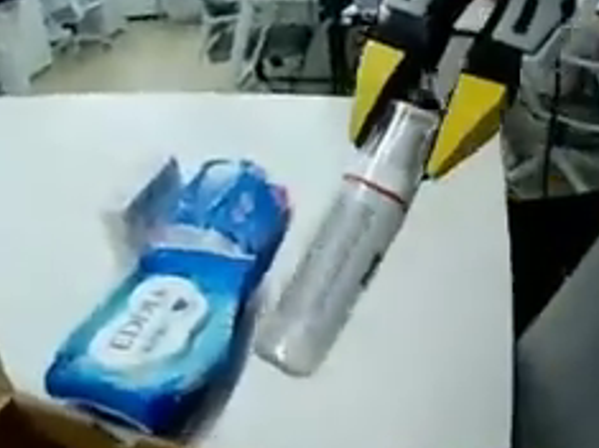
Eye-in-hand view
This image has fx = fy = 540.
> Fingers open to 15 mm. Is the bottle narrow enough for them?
no
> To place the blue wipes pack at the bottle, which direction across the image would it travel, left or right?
right
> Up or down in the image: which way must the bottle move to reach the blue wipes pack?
down
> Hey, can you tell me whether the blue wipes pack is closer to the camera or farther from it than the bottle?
farther
